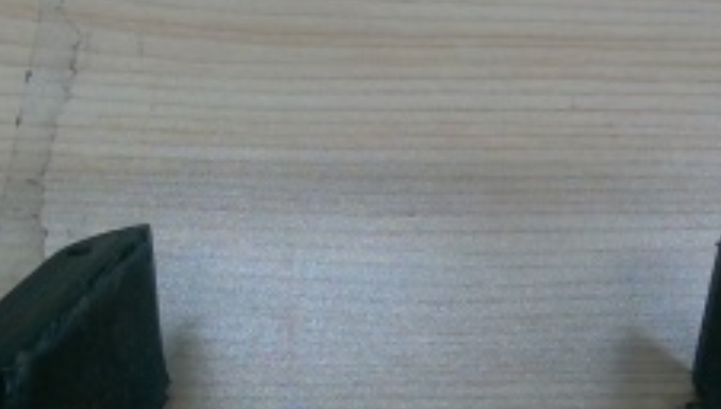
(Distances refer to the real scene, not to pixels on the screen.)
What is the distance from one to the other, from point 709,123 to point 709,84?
1.1cm

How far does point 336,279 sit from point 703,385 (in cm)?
7.1

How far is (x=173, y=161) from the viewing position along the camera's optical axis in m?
0.157

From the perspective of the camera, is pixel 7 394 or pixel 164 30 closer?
pixel 7 394

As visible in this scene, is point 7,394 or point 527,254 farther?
point 527,254

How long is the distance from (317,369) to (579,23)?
0.356 ft

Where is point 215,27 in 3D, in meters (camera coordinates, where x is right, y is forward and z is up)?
(-0.036, 0.175, 0.044)

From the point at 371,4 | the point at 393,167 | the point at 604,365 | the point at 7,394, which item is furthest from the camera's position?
the point at 371,4

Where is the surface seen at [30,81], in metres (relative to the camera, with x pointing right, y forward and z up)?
(-0.079, 0.167, 0.029)

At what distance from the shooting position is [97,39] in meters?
0.173

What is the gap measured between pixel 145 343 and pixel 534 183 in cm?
9.4

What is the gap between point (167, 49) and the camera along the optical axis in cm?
17.2

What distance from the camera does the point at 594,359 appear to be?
0.136 meters

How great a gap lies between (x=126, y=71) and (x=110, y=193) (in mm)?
33

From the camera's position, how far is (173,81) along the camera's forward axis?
0.168 meters

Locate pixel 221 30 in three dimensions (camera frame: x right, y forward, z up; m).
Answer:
(-0.034, 0.175, 0.043)

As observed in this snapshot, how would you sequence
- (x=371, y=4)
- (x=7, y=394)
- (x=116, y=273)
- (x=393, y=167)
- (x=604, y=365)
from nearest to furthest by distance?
(x=7, y=394) → (x=116, y=273) → (x=604, y=365) → (x=393, y=167) → (x=371, y=4)

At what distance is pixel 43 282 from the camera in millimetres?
84

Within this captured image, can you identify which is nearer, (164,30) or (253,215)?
(253,215)

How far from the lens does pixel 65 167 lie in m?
0.156

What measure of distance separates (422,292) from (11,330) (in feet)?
0.283

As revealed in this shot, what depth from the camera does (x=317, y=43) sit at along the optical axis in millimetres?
173

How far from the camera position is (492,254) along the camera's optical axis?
5.78 inches
